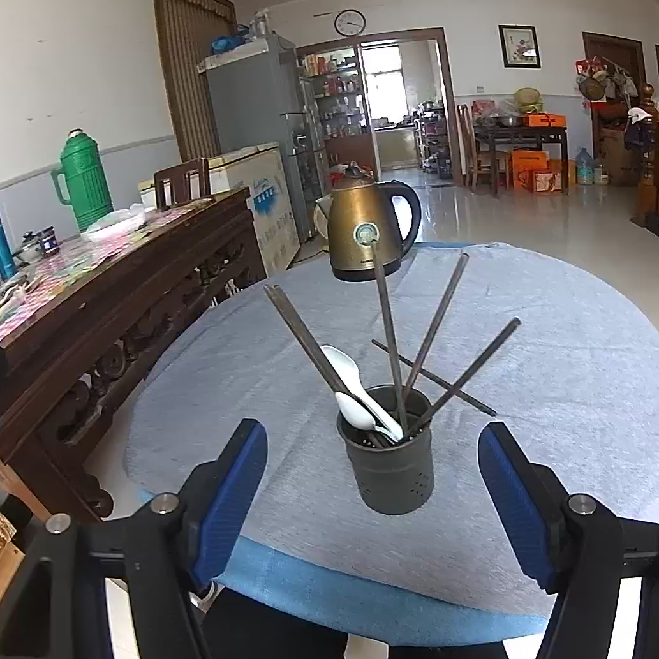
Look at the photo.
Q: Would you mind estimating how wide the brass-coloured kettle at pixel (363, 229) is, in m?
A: around 0.197 m
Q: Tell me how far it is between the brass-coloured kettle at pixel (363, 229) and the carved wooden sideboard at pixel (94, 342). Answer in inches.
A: around 21.1 in
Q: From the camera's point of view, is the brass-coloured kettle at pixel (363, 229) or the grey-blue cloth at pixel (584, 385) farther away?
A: the brass-coloured kettle
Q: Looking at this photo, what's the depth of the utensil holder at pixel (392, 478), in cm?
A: around 29.9 cm
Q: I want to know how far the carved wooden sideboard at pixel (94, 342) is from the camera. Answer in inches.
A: around 19.4 in
